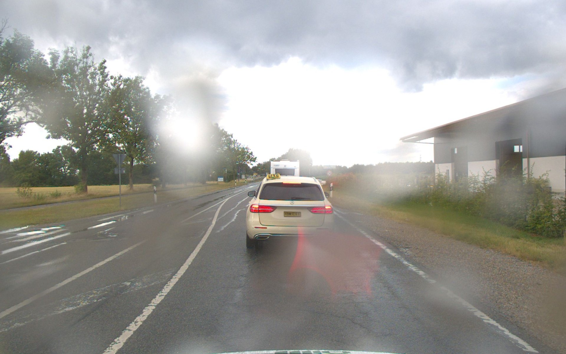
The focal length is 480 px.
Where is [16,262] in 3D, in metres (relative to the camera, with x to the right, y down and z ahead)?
(-5.10, 1.59, 8.97)

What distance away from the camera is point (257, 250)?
8.99m

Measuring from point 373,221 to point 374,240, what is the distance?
18.0 ft

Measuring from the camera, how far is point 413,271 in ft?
24.9

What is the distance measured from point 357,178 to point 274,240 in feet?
137

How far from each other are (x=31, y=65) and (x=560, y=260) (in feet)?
92.9

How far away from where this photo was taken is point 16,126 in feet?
96.6

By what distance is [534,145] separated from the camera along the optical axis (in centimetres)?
4555

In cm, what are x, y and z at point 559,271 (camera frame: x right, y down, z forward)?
(489, 167, 855)

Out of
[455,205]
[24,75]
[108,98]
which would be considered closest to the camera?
[455,205]

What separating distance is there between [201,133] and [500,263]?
61516 mm

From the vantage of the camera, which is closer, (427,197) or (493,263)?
(493,263)

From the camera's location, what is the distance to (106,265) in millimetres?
8147

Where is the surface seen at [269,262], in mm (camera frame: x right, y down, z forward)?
(-328, 1564, 8828)

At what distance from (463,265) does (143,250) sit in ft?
20.5

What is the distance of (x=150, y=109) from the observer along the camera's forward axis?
5228cm

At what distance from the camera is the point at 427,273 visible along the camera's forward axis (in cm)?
766

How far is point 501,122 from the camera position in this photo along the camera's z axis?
4643 cm

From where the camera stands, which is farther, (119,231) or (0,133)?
(0,133)

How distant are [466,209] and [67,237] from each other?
1547cm

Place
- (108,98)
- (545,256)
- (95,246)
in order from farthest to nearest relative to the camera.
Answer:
(108,98) > (95,246) > (545,256)

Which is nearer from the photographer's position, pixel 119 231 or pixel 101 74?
pixel 119 231

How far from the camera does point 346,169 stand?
173 ft
